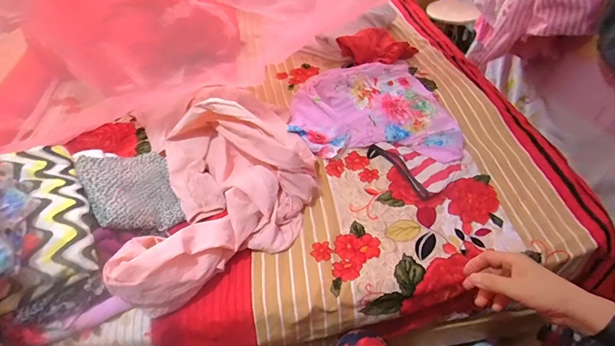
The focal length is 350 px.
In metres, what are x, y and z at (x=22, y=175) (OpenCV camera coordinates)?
(-0.520, 0.005, 0.636)

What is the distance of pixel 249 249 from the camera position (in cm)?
64.9

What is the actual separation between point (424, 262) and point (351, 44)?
0.633m

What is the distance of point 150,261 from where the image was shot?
0.521m

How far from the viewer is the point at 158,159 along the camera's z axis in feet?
2.532

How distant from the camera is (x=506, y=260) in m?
0.475

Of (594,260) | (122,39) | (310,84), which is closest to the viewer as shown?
(594,260)

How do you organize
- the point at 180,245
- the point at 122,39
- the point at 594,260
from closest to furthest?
the point at 180,245, the point at 594,260, the point at 122,39

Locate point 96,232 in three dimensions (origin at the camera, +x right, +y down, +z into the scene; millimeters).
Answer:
(-349, 99, 579)

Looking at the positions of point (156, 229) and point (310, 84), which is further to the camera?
point (310, 84)

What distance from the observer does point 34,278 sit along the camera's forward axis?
0.512m

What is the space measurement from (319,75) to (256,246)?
0.467 m

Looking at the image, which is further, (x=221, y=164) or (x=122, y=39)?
(x=122, y=39)

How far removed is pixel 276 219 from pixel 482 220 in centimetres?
39.3

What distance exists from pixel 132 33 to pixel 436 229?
1.068 m

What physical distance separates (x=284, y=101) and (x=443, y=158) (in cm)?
42.9

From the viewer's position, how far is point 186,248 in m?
0.571

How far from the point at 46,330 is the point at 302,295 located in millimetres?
401

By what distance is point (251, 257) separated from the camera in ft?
2.118

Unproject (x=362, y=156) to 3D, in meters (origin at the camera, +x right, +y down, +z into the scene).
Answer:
(0.124, -0.036, 0.791)

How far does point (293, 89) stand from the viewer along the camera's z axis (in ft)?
3.146

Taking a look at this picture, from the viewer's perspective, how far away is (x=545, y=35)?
1.009m
